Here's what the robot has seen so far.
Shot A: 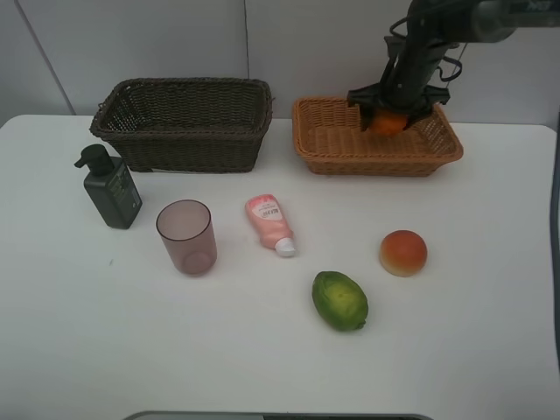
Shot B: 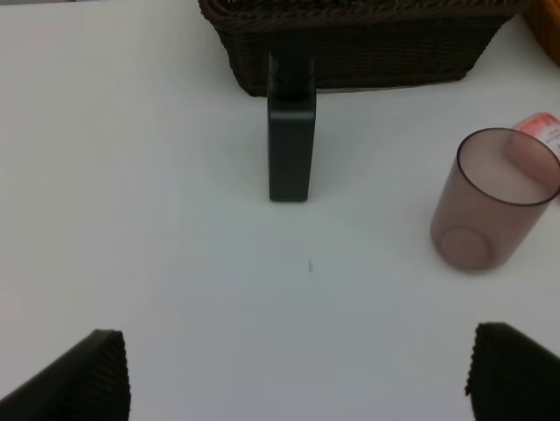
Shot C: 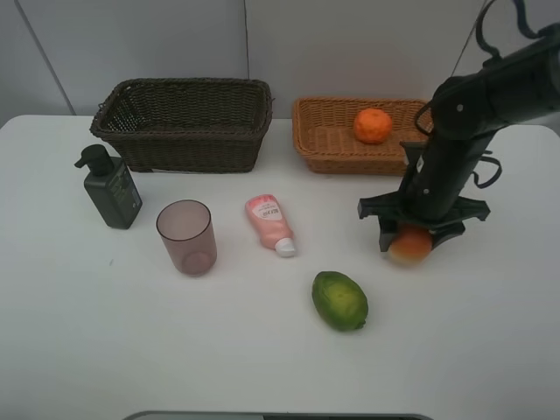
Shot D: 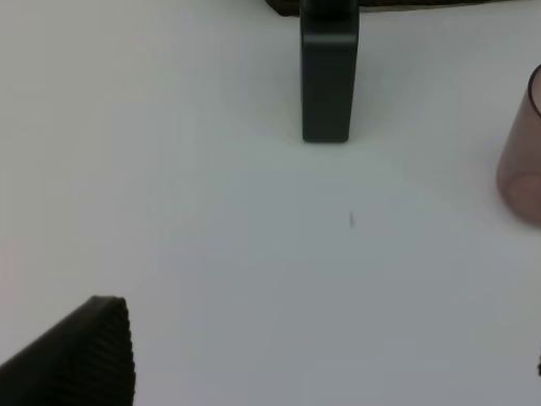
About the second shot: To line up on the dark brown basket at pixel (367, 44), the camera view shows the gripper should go up.
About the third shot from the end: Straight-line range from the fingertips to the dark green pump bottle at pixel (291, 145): 0.273 m.
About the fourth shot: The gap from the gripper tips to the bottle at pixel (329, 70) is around 0.270 m.
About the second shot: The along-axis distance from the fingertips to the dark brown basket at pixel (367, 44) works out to 0.398 m.
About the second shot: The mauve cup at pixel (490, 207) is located 0.257 m from the end effector's fingertips.
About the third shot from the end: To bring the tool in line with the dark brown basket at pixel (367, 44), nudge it right.
